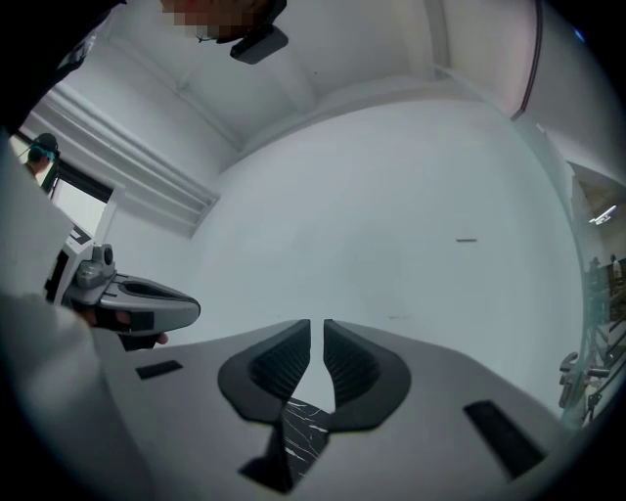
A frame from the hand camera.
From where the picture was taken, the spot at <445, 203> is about 46.5 cm away.
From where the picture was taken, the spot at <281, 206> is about 85.1 cm away.
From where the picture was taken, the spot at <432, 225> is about 47.1 cm away.
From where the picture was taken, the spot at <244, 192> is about 112.1 cm away.
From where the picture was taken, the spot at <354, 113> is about 86.8 cm away.
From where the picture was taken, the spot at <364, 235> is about 58.3 cm away.
